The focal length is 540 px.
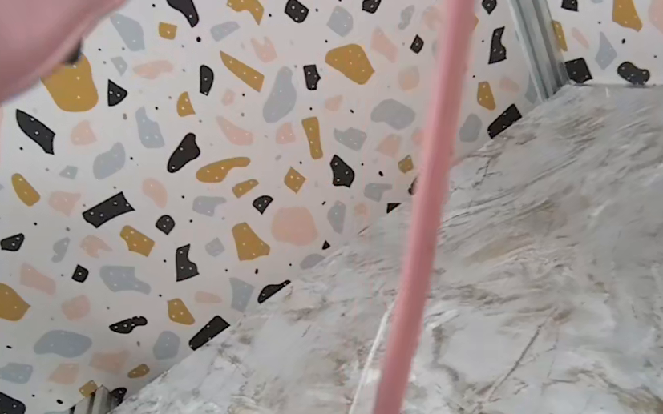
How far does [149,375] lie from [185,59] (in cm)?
37.5

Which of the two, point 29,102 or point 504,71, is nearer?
point 29,102

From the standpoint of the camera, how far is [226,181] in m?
0.704

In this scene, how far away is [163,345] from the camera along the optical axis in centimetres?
71.2

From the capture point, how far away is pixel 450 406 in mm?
354

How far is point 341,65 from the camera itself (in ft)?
2.358

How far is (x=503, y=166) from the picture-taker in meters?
0.628

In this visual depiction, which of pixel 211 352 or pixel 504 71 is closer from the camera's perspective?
pixel 211 352

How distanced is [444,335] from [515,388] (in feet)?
0.303

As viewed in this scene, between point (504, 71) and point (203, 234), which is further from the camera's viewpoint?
point (504, 71)

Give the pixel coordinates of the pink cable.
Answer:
[416,236]

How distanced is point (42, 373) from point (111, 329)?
0.309 feet

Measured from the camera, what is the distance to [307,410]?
433 millimetres

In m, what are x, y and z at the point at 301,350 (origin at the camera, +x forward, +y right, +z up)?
(0.520, -0.028, -0.134)

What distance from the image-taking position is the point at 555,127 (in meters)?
0.636

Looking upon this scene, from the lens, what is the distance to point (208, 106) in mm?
686

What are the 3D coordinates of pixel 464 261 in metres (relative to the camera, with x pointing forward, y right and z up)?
(0.500, 0.127, -0.050)

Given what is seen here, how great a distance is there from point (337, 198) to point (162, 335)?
287mm
